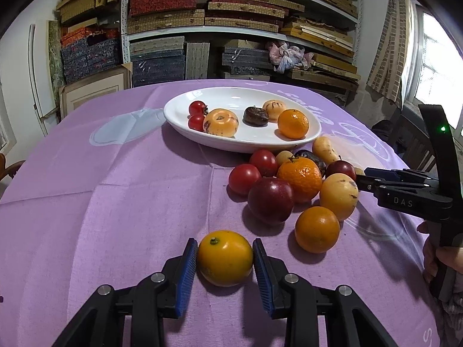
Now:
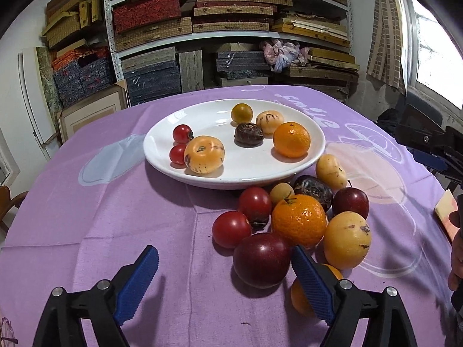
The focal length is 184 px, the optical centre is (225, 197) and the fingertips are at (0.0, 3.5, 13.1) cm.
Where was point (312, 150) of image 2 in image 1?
[310, 134]
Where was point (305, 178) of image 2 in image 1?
[304, 151]
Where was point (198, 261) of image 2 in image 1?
[215, 203]
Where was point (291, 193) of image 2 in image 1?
[294, 157]
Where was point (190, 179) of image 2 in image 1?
[211, 138]
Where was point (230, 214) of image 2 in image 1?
[245, 166]
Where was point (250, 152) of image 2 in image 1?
[257, 130]
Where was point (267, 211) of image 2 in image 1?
[274, 170]
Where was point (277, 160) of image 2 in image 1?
[279, 138]
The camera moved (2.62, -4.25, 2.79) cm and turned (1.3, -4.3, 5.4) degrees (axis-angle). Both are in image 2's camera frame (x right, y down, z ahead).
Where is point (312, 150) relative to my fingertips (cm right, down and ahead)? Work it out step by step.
Match in image 1: (310, 134)
Lens distortion: too large to triangulate
Depth ~ 20.7 cm
Right of the camera ~ 11.0 cm
Down from the camera ~ -5.8 cm
From the fingertips = (right, down, depth) - fingertips = (11.0, -5.8, 20.7) - (0.0, 3.5, 13.1) = (11.0, -9.3, 7.6) cm
Is that point where the fingertips would close? no
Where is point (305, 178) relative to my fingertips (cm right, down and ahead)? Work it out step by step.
Match in image 1: (304, 151)
Lens distortion: too large to triangulate
Depth ~ 17.6 cm
Right of the camera ~ 8.2 cm
Down from the camera ~ -1.9 cm
From the fingertips = (right, down, depth) - fingertips = (8.2, -1.9, 17.6) - (0.0, 3.5, 13.1) = (8.2, -5.4, 4.5) cm
Is that point where the fingertips would close? no
